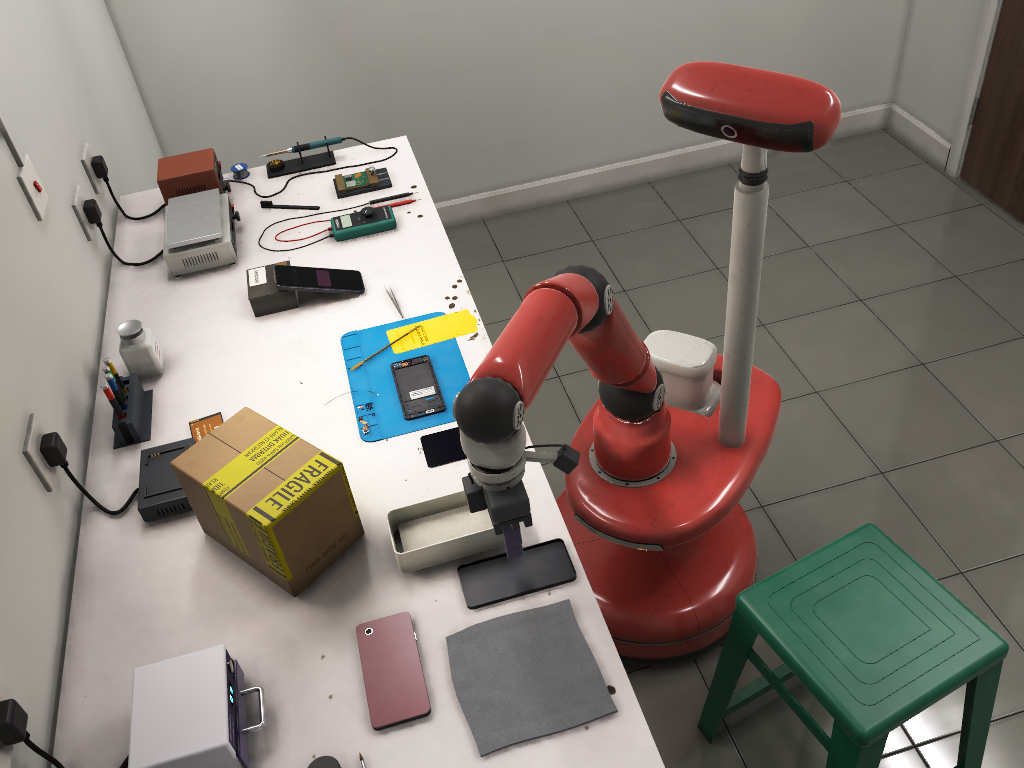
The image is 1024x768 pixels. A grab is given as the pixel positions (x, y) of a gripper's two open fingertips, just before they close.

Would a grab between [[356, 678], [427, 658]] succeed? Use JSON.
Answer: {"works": true}

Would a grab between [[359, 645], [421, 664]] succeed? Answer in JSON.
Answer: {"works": false, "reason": "too_narrow"}

